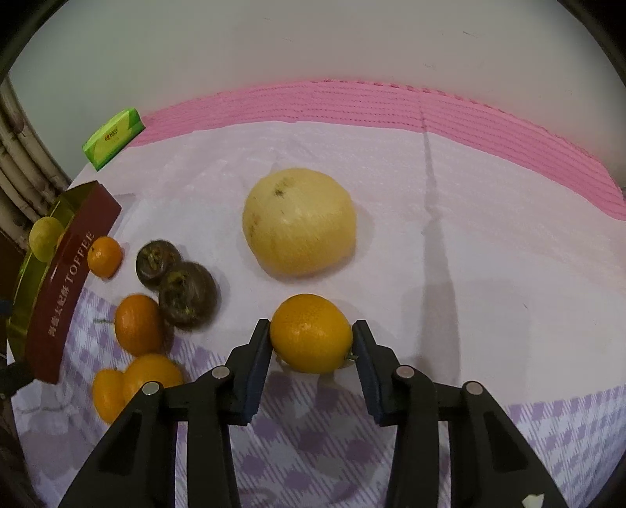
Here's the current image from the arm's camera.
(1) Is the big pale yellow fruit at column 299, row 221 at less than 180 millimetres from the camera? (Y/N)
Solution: Y
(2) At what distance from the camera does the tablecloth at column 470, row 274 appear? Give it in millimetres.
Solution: Looks like 137 millimetres.
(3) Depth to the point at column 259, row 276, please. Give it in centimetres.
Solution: About 15.4 centimetres from the camera.
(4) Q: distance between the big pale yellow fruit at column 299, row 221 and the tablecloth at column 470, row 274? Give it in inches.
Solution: roughly 4.6 inches
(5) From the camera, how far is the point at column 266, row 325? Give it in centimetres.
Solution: It's about 11.3 centimetres away.
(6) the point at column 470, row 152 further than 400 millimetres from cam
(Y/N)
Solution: N
